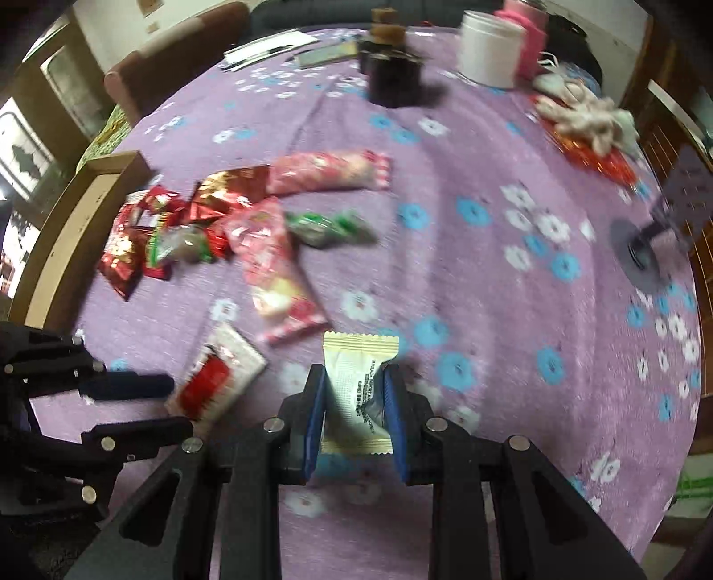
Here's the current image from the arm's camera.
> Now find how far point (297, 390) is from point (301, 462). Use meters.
0.077
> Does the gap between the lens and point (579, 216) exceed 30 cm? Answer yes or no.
no
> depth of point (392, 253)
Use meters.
0.167
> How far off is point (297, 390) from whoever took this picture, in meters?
0.142
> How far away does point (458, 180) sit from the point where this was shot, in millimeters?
186
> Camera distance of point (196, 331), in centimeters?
16.0
